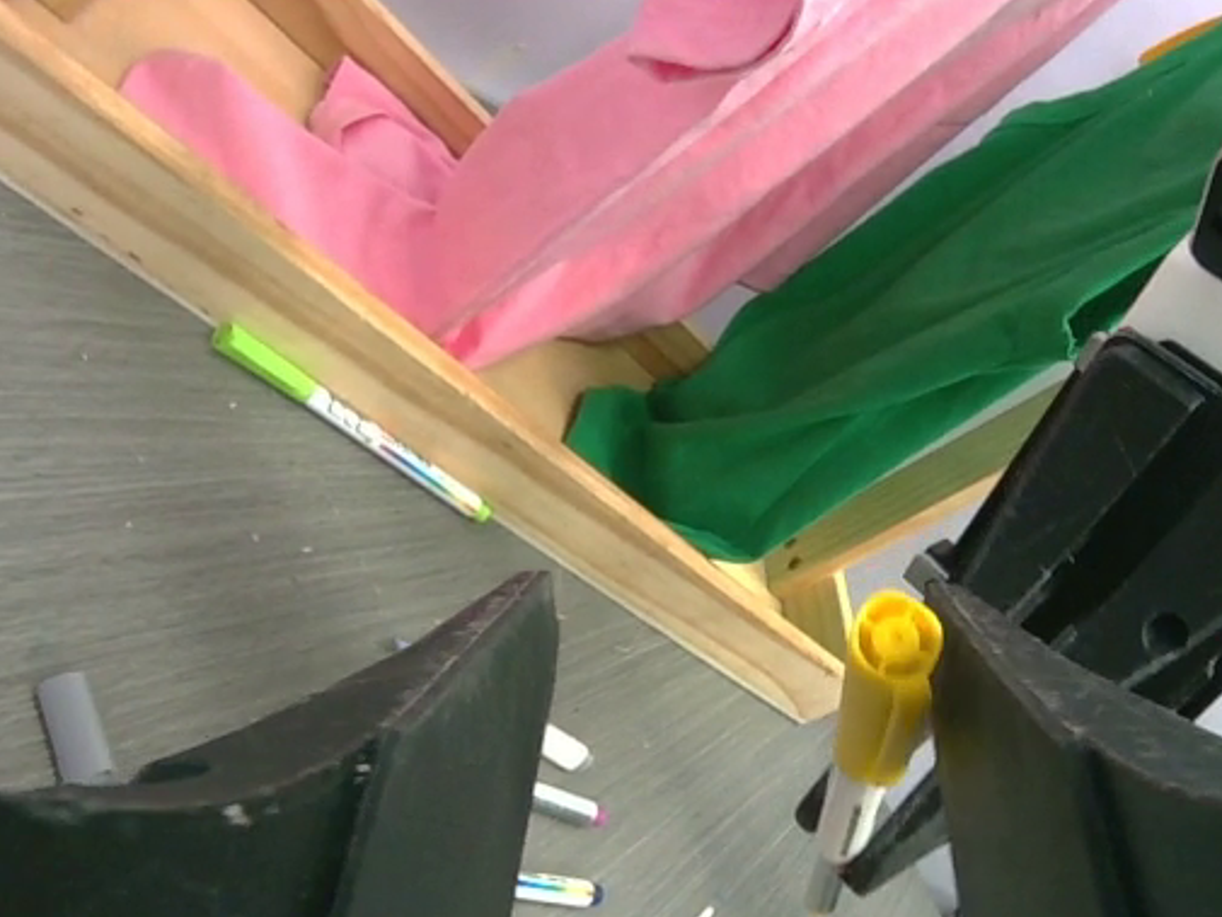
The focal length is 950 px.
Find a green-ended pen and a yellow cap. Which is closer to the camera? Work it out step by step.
Green-ended pen: at (248, 352), depth: about 37.4 cm
Yellow cap: at (898, 637), depth: about 12.3 cm
Comparison: 12.3 < 37.4
Answer: yellow cap
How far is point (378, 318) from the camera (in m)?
0.39
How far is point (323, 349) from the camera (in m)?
0.39
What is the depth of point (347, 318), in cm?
38.1
